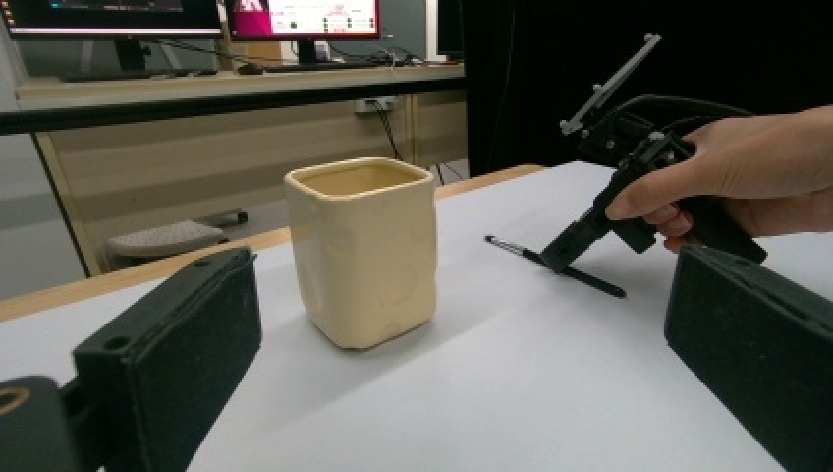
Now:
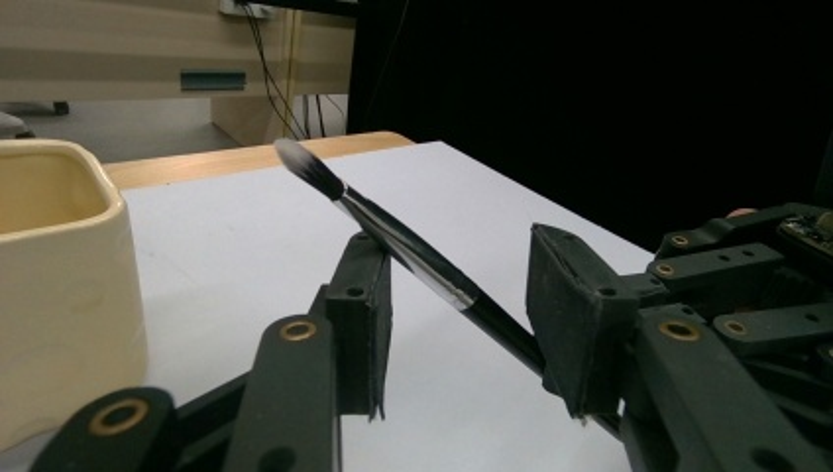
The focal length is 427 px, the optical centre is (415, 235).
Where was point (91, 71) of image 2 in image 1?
[271, 179]
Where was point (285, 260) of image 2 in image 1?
[491, 247]
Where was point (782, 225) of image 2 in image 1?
moved
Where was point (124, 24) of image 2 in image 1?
[291, 138]
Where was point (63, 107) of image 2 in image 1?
[244, 216]
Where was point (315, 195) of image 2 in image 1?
[492, 208]
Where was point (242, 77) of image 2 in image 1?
hidden
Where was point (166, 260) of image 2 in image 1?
hidden
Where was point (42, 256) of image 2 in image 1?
[406, 199]
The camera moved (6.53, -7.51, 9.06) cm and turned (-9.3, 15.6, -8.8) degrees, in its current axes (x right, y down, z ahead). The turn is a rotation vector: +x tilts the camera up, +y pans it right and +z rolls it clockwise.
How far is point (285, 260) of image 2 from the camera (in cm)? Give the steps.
In image 1: (491, 247)
Lens distortion: small
Without the rotation = (491, 247) rotated by (9.3, -15.6, 8.8) degrees = (377, 180)
Parallax in x = 377 - 285 = 92 px
Pixels from centre = 377 - 415 = -38 px
Depth = (focal length * move right - pixels from centre * move ahead) / parallax = (427 * 6.53 - (-38) * 9.06) / 92 = (2788.31 - (-344.28)) / 92 = 3132.59 / 92 = 34.0 cm
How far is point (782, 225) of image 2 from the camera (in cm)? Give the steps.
In image 1: it moved, so can't triangulate
Depth: about 14.4 cm
